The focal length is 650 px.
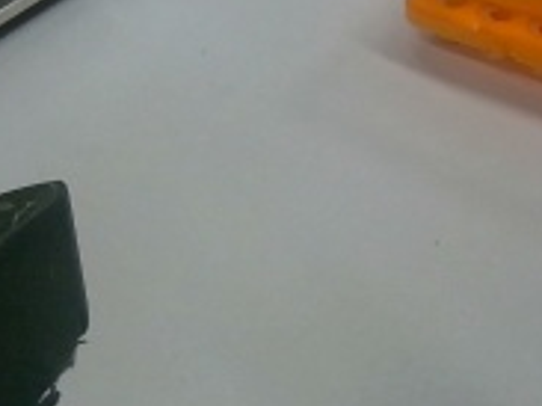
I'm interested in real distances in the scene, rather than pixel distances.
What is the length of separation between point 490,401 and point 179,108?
0.18 m

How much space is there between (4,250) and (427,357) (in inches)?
5.45

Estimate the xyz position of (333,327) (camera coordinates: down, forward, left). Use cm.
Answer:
(3.8, 19.7, -2.0)

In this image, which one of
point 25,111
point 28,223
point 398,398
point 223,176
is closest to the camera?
point 28,223

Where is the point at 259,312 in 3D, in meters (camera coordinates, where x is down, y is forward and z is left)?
(0.035, 0.207, 0.003)

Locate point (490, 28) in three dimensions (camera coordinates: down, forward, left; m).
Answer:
(-0.068, 0.243, -0.086)

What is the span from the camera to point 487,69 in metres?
0.26

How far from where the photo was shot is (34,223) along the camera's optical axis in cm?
7.8

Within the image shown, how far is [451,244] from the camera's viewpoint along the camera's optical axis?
0.21 meters

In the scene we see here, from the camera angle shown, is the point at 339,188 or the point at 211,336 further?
the point at 339,188

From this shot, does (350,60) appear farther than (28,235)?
Yes

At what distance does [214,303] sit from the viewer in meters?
0.21

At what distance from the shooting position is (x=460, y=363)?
0.18 meters

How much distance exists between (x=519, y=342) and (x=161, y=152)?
0.16 m

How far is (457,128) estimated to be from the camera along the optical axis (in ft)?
0.79

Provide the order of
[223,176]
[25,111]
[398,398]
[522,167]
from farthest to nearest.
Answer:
[25,111], [223,176], [522,167], [398,398]

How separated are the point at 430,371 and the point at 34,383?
0.13 metres

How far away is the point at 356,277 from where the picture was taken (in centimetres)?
20.7

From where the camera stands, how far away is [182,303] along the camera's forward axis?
21.6cm

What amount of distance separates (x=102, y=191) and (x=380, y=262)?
0.379 ft

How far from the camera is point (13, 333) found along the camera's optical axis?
0.07m

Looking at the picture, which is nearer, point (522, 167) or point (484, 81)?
point (522, 167)

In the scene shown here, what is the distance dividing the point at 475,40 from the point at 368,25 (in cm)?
6.3
